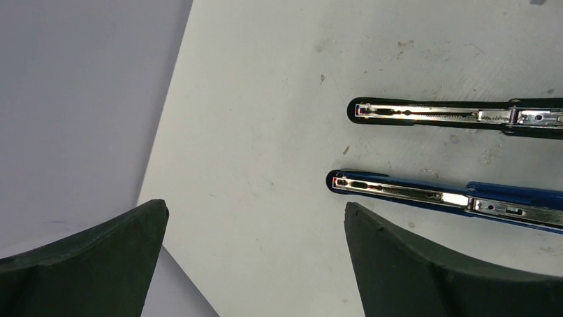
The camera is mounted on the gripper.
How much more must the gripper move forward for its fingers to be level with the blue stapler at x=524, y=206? Close to 5 centimeters.
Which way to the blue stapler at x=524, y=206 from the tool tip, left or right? Right, I think.
